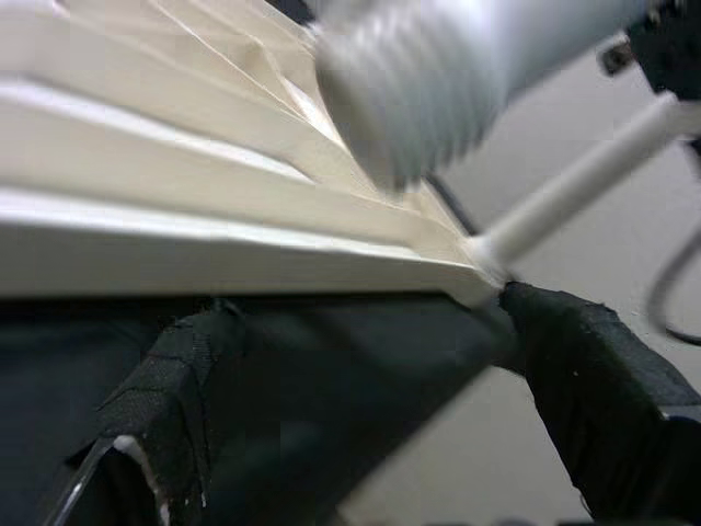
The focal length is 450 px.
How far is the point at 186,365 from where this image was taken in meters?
0.072

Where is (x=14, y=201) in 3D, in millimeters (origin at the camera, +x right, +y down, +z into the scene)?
(-99, -18, 129)

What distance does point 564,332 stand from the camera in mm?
80

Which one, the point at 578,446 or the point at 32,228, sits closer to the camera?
the point at 578,446

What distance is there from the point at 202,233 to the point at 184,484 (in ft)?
0.235

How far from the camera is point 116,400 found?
0.064 metres

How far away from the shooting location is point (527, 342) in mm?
95

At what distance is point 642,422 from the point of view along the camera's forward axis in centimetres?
6.2

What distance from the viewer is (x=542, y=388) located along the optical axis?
0.287 ft

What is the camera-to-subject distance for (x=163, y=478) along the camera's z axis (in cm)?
6.6

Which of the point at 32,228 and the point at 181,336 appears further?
the point at 32,228

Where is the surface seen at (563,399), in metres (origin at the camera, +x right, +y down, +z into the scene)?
(0.038, 0.025, 0.079)

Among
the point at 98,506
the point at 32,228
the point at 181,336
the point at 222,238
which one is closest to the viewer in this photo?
the point at 98,506

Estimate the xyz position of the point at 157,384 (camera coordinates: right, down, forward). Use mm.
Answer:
(-30, 19, 68)

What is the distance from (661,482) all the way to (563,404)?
0.77 inches

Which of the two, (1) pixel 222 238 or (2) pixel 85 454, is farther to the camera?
(1) pixel 222 238

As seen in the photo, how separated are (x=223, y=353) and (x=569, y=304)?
6.6 cm

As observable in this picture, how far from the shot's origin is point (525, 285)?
0.345 ft

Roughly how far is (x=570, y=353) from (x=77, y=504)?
0.077 meters

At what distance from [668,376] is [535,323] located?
2.8 centimetres

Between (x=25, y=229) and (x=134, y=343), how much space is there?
4.0 cm

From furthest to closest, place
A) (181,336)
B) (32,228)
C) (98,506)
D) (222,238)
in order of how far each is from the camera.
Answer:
(222,238), (32,228), (181,336), (98,506)

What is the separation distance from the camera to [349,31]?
0.420ft
